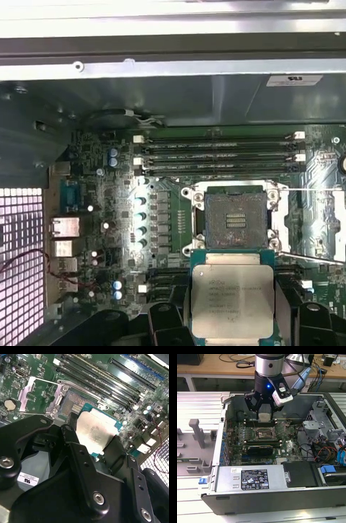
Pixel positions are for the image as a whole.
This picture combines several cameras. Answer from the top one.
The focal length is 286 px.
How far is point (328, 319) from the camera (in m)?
0.098
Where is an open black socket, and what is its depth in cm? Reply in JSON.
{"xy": [236, 220], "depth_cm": 27.2}
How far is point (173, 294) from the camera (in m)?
0.125
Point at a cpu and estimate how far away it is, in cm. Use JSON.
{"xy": [233, 296], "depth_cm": 14.4}
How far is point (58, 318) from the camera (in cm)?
24.6
